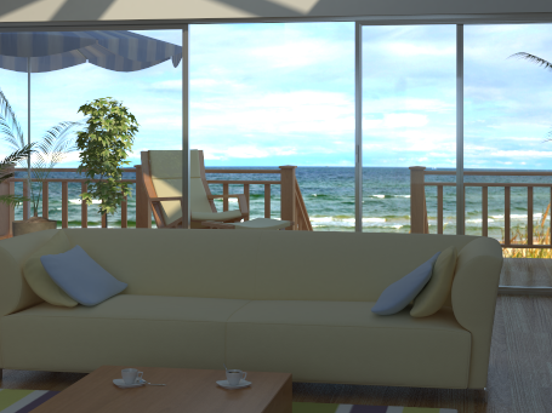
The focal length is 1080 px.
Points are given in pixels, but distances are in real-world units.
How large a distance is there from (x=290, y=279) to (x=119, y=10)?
3414mm

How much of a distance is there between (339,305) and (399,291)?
389mm

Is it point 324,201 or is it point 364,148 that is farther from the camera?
point 324,201

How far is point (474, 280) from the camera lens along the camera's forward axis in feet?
15.3

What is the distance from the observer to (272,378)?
430 centimetres

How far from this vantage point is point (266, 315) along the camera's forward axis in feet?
16.1

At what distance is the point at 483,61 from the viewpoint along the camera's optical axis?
7623 mm

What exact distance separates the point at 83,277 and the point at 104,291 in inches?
4.9

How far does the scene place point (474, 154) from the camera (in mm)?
7688

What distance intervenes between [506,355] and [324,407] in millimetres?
1468

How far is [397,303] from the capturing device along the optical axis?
188 inches

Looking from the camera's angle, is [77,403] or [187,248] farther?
[187,248]

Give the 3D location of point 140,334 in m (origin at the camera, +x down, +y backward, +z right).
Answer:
(0.58, -4.94, -0.61)

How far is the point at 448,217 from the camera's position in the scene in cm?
776

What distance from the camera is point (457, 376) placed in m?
4.69

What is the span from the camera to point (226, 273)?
5519 mm

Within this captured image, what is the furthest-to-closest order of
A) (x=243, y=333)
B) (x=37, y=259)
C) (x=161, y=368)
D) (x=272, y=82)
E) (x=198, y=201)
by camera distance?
(x=272, y=82) → (x=198, y=201) → (x=37, y=259) → (x=243, y=333) → (x=161, y=368)

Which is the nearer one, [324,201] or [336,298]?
[336,298]

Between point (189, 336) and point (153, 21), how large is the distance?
12.3ft

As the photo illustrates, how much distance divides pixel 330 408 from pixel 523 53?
12.6 feet

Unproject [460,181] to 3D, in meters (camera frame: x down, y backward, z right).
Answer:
(-0.18, -7.72, 1.33)

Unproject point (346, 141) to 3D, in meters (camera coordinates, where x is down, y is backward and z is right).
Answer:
(-0.88, -14.46, 0.95)

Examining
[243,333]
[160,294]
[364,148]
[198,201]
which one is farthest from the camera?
[198,201]
